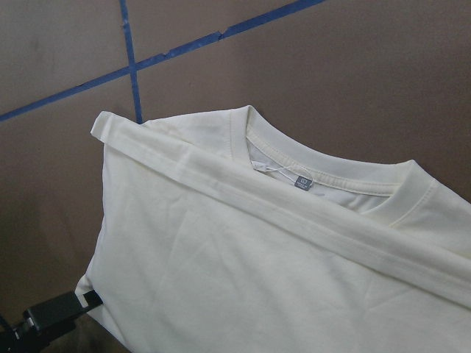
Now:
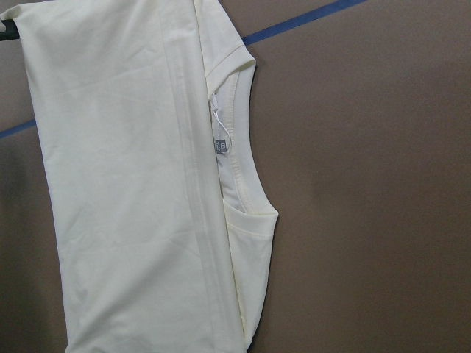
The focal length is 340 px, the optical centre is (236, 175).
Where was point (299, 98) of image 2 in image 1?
[320, 78]
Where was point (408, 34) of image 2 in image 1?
[438, 11]
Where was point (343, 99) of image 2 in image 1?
[366, 79]
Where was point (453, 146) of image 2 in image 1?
out of view
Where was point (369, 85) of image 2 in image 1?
[395, 65]
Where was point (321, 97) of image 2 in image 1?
[342, 77]
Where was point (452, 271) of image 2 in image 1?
out of view
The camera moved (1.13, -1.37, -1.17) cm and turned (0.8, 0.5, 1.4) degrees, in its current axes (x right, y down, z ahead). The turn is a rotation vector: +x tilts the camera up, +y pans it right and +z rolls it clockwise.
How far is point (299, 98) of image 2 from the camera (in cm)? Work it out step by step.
Same point in image 1: (320, 78)
Lens distortion: small
Corrected for the turn = (320, 78) rotated by (-0.8, -0.5, -1.4) degrees = (314, 81)
Disparity in y = 81 - 98 = -17 px
Pixels from centre = 81 - 175 = -94 px
Depth = (focal length · move down - pixels from centre · move ahead) / disparity = (340 · (-1.37) - (-94) · (-1.17)) / (-17) = (-465.8 - 109.98) / (-17) = -575.78 / (-17) = 33.9 cm
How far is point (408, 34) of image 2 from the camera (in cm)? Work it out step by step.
Same point in image 1: (438, 11)
Lens distortion: small
Corrected for the turn = (438, 11) rotated by (-0.8, -0.5, -1.4) degrees = (429, 13)
Disparity in x = 429 - 408 = 21 px
Pixels from centre = 429 - 236 = 193 px
Depth = (focal length · move right - pixels from centre · move ahead) / disparity = (340 · 1.13 - 193 · (-1.17)) / 21 = (384.2 - (-225.81)) / 21 = 610.01 / 21 = 29.0 cm
